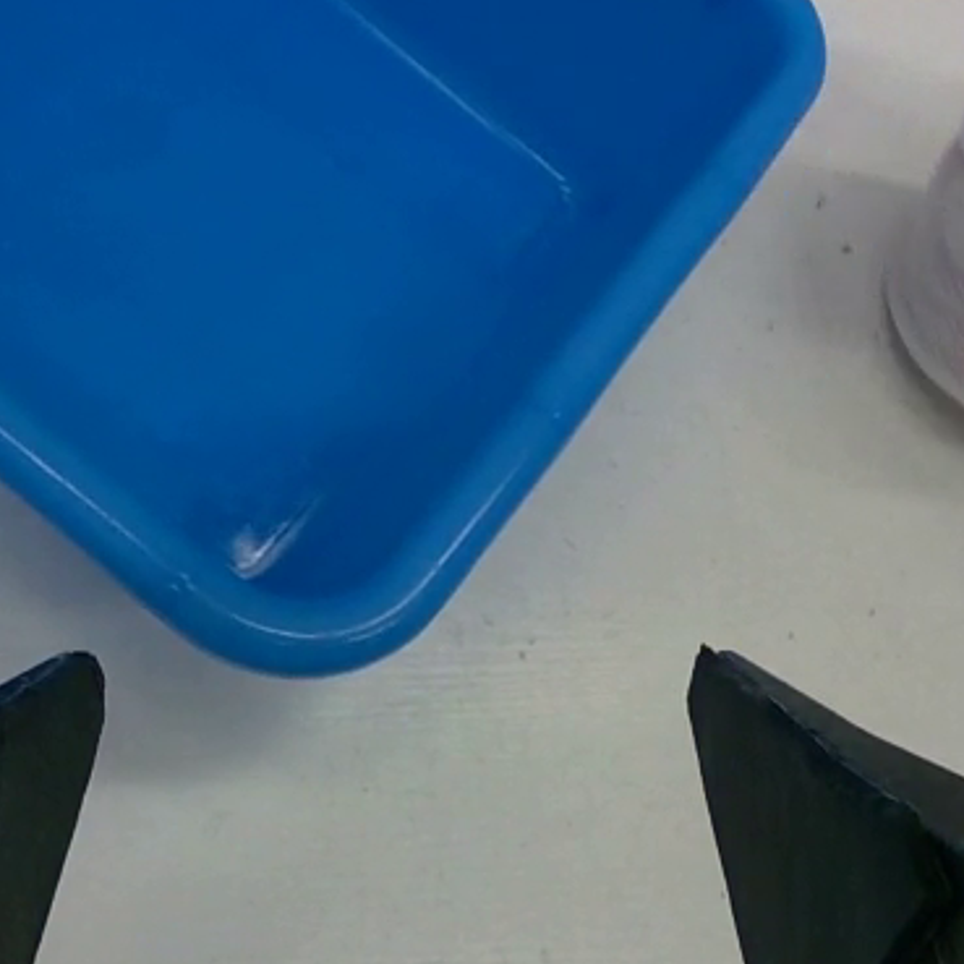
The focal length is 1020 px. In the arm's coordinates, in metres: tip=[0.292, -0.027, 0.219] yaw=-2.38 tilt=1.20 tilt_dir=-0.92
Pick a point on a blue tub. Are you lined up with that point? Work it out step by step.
Blue tub: pixel (254, 194)
Spot straight below the gripper: (261, 767)
Error right in the picture ≈ -0.019 m
Error up in the picture ≈ 0.221 m
Picture right, in the arm's axes = (cos(yaw), sin(yaw)) = (cos(-2.38), sin(-2.38)) = (-0.724, -0.690)
Picture up, in the arm's axes = (-sin(yaw), cos(yaw)) = (0.690, -0.724)
Move = error right × picture right + error up × picture up = -0.019 × (-0.724, -0.690) + 0.221 × (0.690, -0.724) = (0.166, -0.147) m
New position = tip + move = (0.292, -0.027) + (0.166, -0.147) = (0.458, -0.174) m
Length of the move = √(0.166² + (-0.147)²) = 0.222 m
Lined up (within 0.02 m)? 0.222 ≥ 0.02, so no
